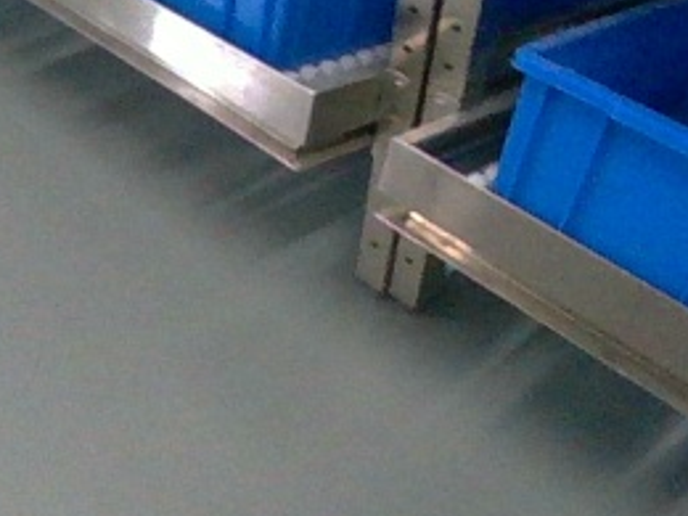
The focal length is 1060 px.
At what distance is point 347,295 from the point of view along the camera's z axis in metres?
1.564

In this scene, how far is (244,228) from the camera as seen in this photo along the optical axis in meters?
1.660

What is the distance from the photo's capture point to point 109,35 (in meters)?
1.481

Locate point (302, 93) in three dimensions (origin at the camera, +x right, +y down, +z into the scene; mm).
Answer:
(-52, -192, 1273)

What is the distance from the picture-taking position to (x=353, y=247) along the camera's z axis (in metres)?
1.651

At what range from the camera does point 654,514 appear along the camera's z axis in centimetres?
131.8

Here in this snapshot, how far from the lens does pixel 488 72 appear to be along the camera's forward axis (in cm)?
133.1

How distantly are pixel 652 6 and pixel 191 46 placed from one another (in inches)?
21.54

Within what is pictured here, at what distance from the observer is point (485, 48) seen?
4.223ft

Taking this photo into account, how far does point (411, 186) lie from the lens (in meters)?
1.215

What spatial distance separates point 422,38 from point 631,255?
0.382 m

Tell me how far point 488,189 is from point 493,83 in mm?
319

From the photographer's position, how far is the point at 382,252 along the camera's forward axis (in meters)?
1.505

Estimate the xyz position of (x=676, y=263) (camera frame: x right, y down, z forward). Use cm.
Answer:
(30.9, 0.8, 105.2)

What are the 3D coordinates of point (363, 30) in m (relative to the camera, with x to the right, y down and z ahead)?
(0.021, -0.293, 1.418)
